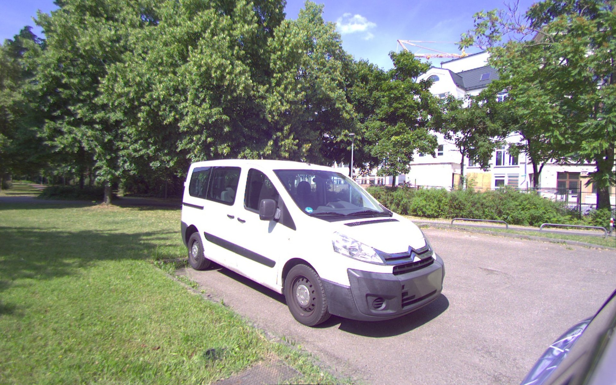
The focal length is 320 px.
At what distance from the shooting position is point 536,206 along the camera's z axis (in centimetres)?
1552

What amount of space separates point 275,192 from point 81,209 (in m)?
15.6

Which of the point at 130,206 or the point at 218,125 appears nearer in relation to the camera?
the point at 218,125

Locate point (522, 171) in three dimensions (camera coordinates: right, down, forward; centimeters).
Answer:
(2994, -224, 4358)

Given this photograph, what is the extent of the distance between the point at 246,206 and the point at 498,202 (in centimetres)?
1531

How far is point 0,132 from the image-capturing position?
27000 millimetres

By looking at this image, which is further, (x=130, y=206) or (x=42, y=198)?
(x=42, y=198)

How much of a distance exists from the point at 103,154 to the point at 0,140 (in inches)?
746

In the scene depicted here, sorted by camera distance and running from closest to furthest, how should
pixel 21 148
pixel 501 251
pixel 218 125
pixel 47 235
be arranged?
pixel 47 235 < pixel 501 251 < pixel 218 125 < pixel 21 148

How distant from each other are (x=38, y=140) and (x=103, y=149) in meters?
4.64

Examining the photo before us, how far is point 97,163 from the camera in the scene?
1498 centimetres

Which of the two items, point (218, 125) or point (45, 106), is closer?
point (218, 125)

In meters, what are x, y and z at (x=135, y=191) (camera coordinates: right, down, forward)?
(-16.75, 0.28, 31.73)

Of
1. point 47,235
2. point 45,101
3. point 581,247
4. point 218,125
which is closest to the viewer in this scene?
point 47,235

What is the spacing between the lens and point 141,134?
1352 centimetres

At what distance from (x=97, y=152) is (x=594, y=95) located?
883 inches

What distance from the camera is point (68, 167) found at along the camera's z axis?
16.3 metres

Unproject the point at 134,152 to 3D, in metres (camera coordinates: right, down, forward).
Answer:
(-7.66, -1.56, 14.40)

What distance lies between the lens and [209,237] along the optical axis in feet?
17.2

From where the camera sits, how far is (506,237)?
403 inches

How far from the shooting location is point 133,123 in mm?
13405

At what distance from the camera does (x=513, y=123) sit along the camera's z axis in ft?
56.1

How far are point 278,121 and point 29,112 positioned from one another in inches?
497
